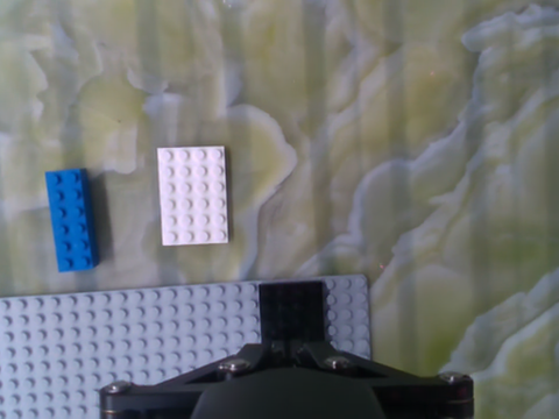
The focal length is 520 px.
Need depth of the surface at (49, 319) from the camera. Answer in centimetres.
26.2
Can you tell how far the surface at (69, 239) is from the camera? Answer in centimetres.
25.2
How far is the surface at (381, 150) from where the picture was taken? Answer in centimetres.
26.3
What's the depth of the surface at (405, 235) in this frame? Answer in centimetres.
26.7
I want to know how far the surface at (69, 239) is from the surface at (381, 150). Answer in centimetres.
15.7
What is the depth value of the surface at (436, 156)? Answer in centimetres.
26.4
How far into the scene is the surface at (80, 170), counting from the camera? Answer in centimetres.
25.1
